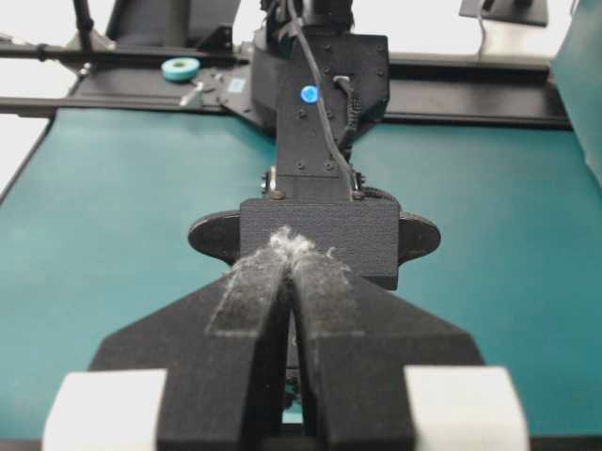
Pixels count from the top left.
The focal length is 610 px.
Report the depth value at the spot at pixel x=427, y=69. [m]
0.714

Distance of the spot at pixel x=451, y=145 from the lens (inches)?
24.4

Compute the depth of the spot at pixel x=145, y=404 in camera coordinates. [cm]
7.9

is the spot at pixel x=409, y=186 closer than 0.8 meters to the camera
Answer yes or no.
yes

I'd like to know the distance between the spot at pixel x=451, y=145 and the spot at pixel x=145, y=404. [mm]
581

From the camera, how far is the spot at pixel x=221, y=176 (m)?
0.566

